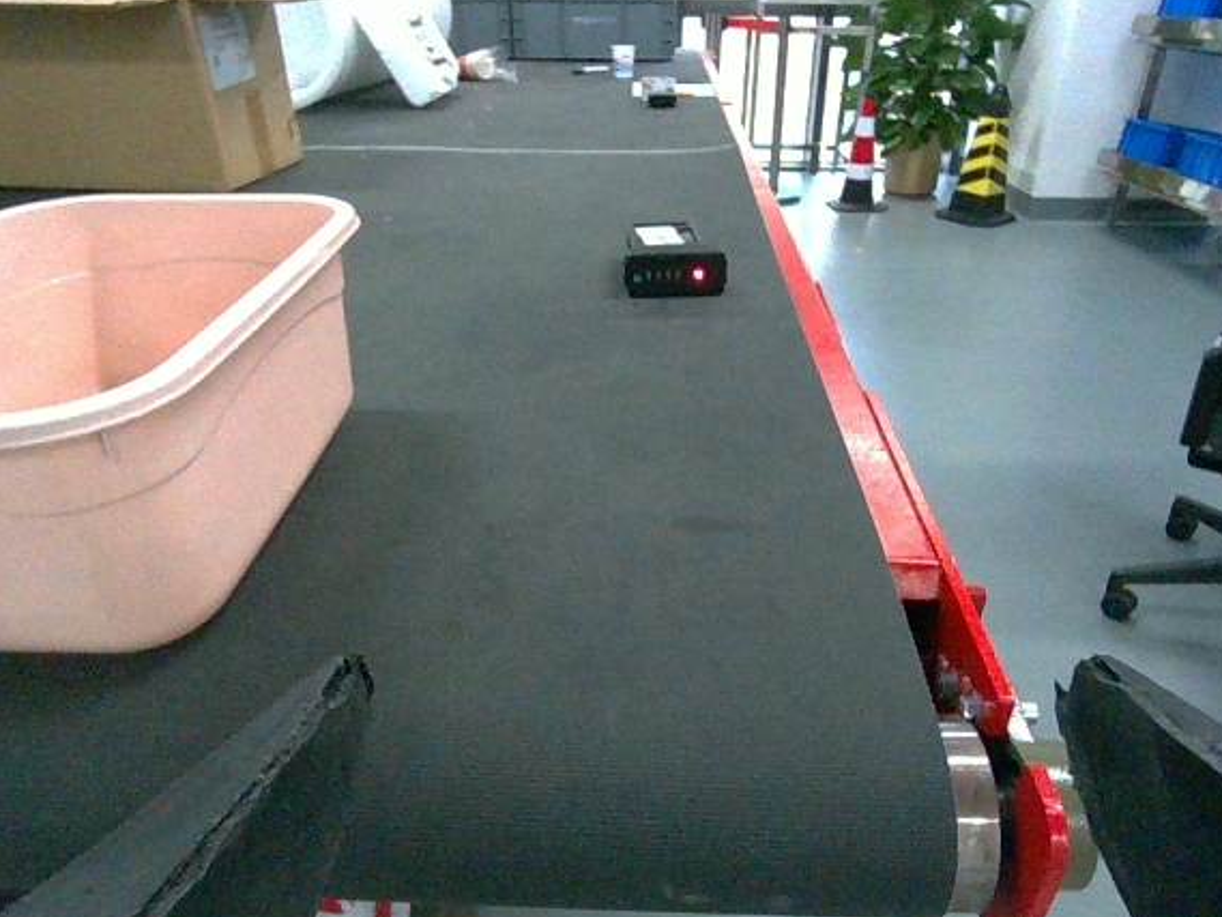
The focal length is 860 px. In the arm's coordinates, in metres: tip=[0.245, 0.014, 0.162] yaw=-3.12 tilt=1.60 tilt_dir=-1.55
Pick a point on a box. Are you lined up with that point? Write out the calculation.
Box: at (104, 512)
Spot straight below the gripper: below the picture
Offset right in the picture ≈ -0.221 m
Offset up in the picture ≈ 0.216 m
Picture right, in the arm's axes = (cos(yaw), sin(yaw)) = (cos(-3.12), sin(-3.12)) = (-1.000, -0.022)
Picture up, in the arm's axes = (-sin(yaw), cos(yaw)) = (0.022, -1.000)
Move = offset right × picture right + offset up × picture up = -0.221 × (-1.000, -0.022) + 0.216 × (0.022, -1.000) = (0.226, -0.211) m
Goal = tip + move = (0.245, 0.014) + (0.226, -0.211) = (0.471, -0.197) m
Distance to move = √(0.226² + (-0.211)²) = 0.309 m
Lined up (within 0.02 m)? 0.309 ≥ 0.02, so no
